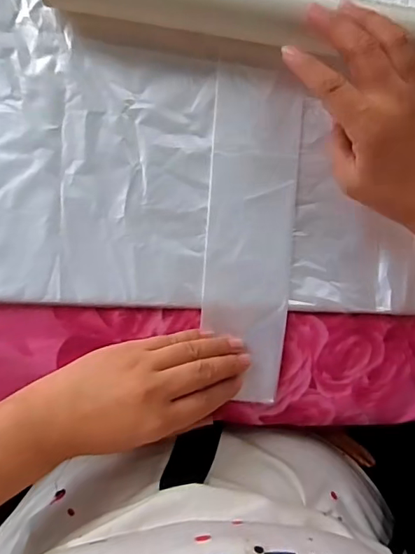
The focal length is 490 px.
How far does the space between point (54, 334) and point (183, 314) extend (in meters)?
0.091

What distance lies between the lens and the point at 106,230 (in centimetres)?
34.7

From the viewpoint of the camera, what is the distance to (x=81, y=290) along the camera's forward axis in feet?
1.140

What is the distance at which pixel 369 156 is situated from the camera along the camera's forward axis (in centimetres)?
28.7

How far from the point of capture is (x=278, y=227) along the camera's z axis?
1.154 ft

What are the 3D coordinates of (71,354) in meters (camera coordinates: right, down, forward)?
(-0.096, 0.055, 0.359)

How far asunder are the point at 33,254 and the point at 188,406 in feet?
0.487

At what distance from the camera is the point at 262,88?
0.344 m

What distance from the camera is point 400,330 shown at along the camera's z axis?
36.4 cm

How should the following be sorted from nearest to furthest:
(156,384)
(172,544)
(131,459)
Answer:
(172,544)
(156,384)
(131,459)

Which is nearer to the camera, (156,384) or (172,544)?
(172,544)

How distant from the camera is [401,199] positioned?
0.292 meters

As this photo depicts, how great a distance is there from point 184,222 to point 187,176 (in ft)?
0.106

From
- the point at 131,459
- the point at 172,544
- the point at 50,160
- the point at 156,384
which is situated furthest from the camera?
the point at 131,459

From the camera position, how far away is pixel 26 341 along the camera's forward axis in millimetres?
354

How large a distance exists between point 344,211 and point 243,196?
3.04 inches

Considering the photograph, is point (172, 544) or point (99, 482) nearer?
point (172, 544)

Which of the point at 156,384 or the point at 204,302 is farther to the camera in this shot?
the point at 204,302

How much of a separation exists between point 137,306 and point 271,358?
10.4 cm

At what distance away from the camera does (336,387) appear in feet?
1.205

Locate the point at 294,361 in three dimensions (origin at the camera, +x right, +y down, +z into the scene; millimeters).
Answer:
(67, 63, 362)

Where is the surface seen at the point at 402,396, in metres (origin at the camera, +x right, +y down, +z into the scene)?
(0.154, 0.094, 0.371)

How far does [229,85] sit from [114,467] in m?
0.294
